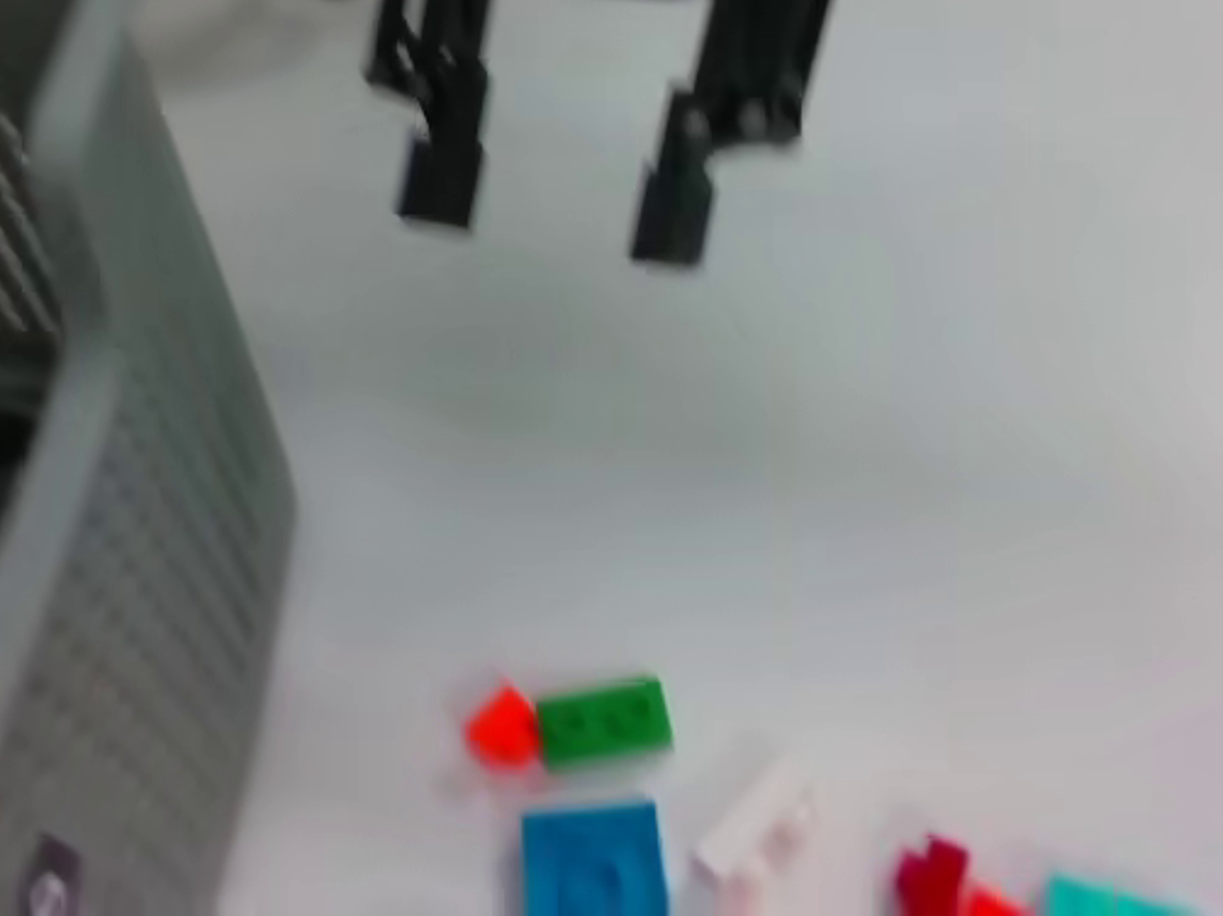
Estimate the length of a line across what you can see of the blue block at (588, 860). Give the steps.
Physical span: about 3.1 cm
Endpoints: (525, 863), (661, 858)
Span in the image = sqrt((661 - 525)^2 + (863 - 858)^2) = 136 px
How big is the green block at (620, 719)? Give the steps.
Physical span: about 3.0 cm
Endpoints: (542, 734), (666, 711)
Span in the image = sqrt((666 - 542)^2 + (734 - 711)^2) = 126 px
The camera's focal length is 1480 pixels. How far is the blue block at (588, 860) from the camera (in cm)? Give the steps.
Distance from the camera = focal length * physical span / span in the image = 1480 * 3.1 / 136 = 33.7 cm
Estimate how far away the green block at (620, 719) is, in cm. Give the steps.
Distance from the camera = focal length * physical span / span in the image = 1480 * 3.0 / 126 = 35.2 cm
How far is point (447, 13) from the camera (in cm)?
29.7
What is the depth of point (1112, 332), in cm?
41.2
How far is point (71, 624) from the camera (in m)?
0.254
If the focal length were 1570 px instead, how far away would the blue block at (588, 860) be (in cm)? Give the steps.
Distance from the camera = focal length * physical span / span in the image = 1570 * 3.1 / 136 = 35.8 cm
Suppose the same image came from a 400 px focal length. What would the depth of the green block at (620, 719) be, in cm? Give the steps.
Distance from the camera = focal length * physical span / span in the image = 400 * 3.0 / 126 = 9.5 cm
